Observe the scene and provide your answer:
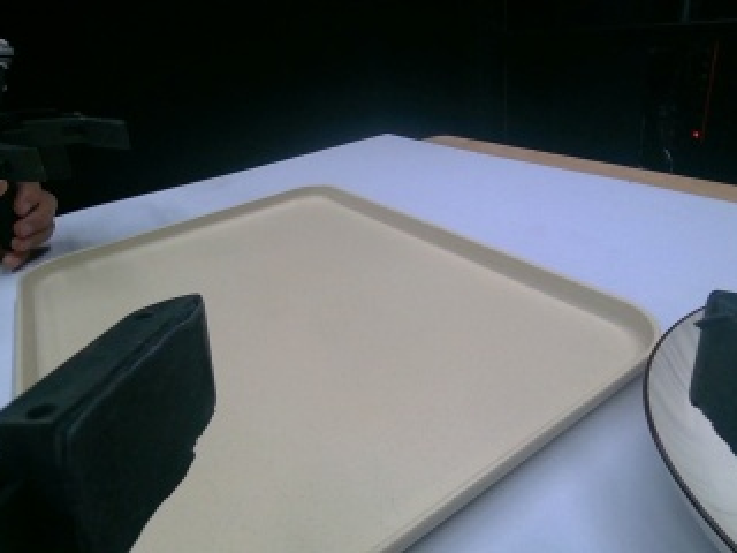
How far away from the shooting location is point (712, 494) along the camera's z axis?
14.4cm

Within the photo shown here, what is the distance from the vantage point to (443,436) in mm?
200

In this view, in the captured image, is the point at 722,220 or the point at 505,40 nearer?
the point at 722,220

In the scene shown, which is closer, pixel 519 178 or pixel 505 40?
pixel 519 178

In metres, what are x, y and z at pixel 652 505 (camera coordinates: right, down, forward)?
(0.095, 0.077, 0.160)

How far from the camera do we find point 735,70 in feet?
4.40

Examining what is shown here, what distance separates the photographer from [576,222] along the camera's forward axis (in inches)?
14.67

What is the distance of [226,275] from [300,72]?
62.0cm

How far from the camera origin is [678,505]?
0.16 meters

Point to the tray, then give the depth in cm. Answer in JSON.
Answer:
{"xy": [309, 312], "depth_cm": 30.6}

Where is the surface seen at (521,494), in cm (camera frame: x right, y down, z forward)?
(5.4, 7.7, 17.3)

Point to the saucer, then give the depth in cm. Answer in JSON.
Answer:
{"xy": [678, 415], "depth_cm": 16.7}

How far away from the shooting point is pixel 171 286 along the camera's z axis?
0.37 metres

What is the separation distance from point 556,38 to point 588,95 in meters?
0.21

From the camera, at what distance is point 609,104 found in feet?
4.61

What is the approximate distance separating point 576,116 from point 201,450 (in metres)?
1.47

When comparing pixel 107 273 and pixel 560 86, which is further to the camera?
pixel 560 86

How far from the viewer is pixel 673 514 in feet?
0.51

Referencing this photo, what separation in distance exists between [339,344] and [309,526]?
0.11 metres
